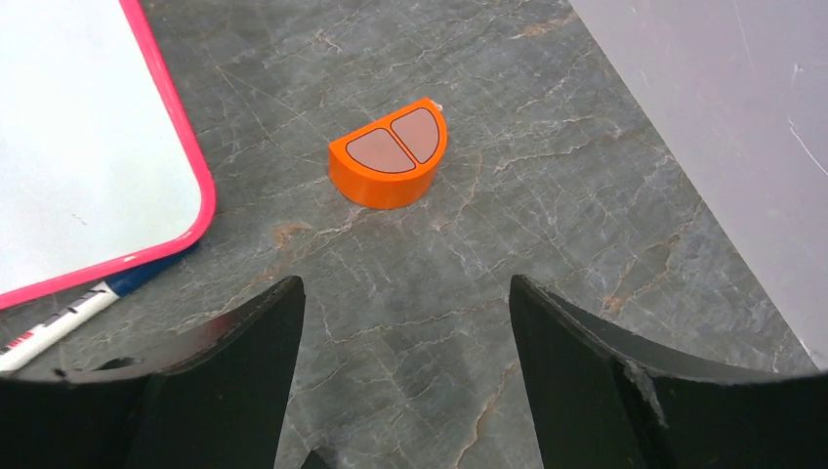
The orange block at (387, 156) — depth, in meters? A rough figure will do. ~0.21 meters
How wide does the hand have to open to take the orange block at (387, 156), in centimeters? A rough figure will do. ~6 centimeters
